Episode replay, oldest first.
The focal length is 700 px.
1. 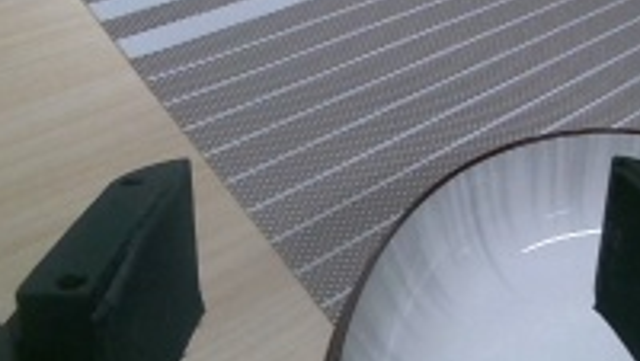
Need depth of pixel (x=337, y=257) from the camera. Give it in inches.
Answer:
8.3 inches.
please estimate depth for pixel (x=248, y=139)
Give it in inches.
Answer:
9.2 inches.
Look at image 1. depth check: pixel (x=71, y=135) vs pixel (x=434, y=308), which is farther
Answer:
Pixel (x=71, y=135).
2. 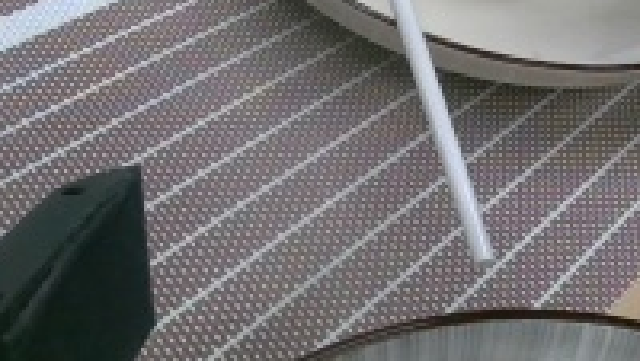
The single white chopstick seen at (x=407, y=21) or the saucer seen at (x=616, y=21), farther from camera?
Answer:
The saucer.
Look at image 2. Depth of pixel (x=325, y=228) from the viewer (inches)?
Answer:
6.6 inches.
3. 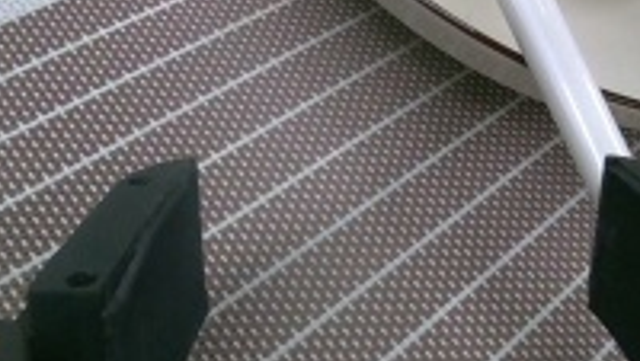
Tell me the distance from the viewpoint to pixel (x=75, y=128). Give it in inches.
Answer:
5.4 inches.
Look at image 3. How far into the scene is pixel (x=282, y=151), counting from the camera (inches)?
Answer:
5.6 inches.
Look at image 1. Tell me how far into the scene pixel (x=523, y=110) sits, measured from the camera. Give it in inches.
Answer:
10.4 inches.
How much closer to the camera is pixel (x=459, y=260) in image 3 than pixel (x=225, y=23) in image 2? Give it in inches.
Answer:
2.5 inches.
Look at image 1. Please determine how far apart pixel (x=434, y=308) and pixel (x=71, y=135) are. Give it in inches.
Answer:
5.0 inches.
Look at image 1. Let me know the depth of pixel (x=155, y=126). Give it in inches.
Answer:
9.1 inches.
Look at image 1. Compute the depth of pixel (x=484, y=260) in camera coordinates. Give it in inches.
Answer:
7.4 inches.
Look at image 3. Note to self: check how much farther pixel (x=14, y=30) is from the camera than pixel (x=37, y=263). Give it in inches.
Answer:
0.8 inches.
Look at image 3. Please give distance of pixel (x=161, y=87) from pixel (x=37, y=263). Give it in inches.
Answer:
1.7 inches.
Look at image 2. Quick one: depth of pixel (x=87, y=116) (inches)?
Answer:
6.9 inches.
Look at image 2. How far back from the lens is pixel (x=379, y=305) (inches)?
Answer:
6.2 inches.
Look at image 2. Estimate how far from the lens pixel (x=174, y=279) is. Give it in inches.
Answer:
6.1 inches.
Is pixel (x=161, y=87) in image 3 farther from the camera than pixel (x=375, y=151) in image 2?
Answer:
No.
